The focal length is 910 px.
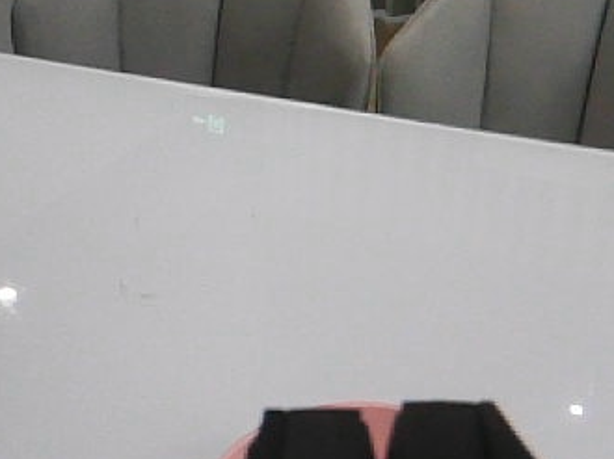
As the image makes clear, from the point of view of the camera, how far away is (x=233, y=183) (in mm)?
759

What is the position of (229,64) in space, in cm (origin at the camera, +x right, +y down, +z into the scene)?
(-10.5, -22.7, 126.3)

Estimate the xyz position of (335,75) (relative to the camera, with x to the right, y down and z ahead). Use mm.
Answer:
(36, -190, 1127)

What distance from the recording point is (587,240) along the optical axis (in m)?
0.691

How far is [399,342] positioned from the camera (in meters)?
0.558

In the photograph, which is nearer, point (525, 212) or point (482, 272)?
point (482, 272)

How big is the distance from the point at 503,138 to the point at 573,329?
1.091 feet

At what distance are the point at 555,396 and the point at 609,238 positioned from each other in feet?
0.721

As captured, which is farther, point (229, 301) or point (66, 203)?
point (66, 203)

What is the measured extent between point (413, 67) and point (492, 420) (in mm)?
1014

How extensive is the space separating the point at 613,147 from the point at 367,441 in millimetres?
1083

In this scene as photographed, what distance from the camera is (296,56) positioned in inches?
46.74

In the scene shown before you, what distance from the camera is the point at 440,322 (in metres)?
0.581

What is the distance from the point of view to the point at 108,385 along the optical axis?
1.685ft

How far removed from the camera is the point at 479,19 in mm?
1119

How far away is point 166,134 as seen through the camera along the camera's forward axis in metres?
0.848

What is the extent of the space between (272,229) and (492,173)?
22.2 centimetres

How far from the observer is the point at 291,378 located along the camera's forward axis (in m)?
0.524

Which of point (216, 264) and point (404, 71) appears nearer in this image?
point (216, 264)

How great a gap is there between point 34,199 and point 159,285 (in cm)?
16.5

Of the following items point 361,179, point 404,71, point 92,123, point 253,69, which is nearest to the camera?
point 361,179

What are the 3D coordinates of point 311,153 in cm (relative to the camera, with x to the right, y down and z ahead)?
(0.4, -6.9, 82.2)

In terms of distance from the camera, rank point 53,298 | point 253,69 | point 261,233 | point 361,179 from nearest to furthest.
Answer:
point 53,298 < point 261,233 < point 361,179 < point 253,69
